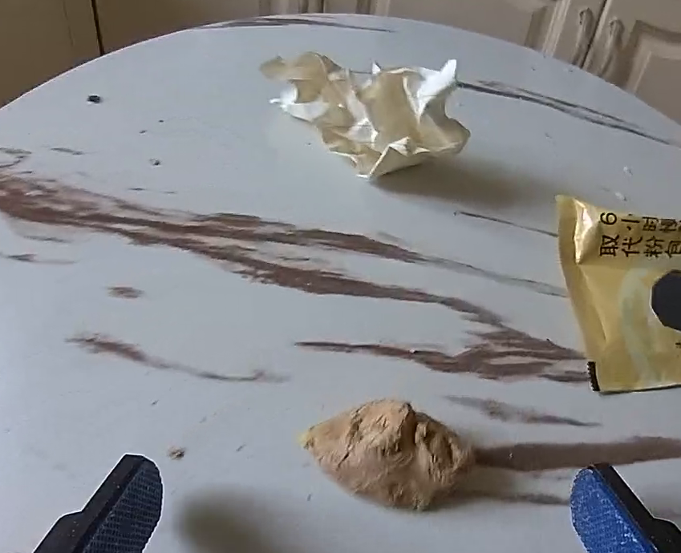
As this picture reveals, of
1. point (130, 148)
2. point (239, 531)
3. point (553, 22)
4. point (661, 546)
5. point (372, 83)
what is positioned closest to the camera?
point (661, 546)

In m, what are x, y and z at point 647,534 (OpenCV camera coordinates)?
(0.058, 0.048, 0.072)

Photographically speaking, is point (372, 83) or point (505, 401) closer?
point (505, 401)

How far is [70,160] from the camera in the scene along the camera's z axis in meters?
0.20

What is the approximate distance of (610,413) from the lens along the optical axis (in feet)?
0.44

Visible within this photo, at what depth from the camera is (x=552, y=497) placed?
117 mm

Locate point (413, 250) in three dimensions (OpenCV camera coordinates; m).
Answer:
(0.025, -0.009, 0.173)

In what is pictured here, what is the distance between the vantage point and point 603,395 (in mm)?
139

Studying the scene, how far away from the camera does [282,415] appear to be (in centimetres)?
13.0

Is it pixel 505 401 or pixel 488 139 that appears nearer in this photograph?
pixel 505 401

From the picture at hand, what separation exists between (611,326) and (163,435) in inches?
5.78

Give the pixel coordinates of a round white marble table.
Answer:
(42,326)

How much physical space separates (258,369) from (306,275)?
3.8 cm

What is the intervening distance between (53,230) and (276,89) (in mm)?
132

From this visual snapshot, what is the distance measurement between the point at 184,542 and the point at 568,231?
161mm

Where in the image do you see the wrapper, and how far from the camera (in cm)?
(644, 308), 15.5 cm

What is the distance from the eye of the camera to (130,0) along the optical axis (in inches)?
27.53

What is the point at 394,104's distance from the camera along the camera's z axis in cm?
17.9

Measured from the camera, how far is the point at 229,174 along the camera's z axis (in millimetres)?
194

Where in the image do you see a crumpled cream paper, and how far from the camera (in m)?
(370, 114), 0.178 m
